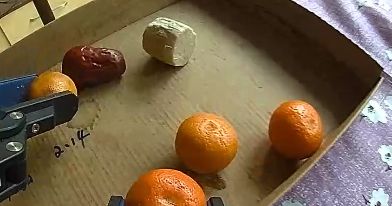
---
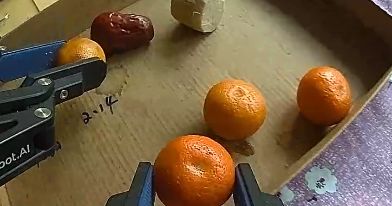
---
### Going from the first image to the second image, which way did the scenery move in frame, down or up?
Up

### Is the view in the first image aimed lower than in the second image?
No

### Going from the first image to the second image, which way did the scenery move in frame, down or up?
Up

